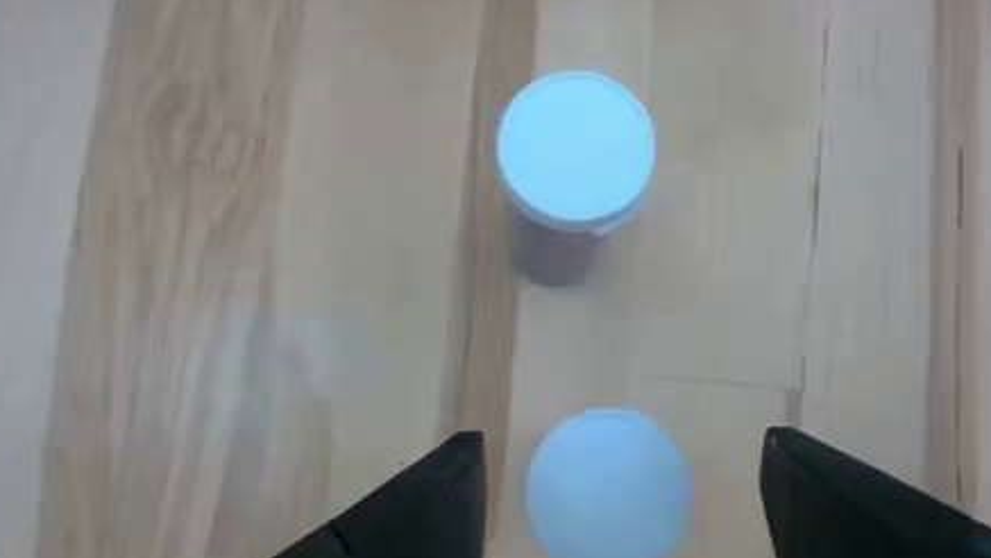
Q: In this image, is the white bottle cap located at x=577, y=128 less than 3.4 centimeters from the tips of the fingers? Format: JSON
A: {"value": false}
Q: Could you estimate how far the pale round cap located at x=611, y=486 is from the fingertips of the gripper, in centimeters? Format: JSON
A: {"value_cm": 0.4}
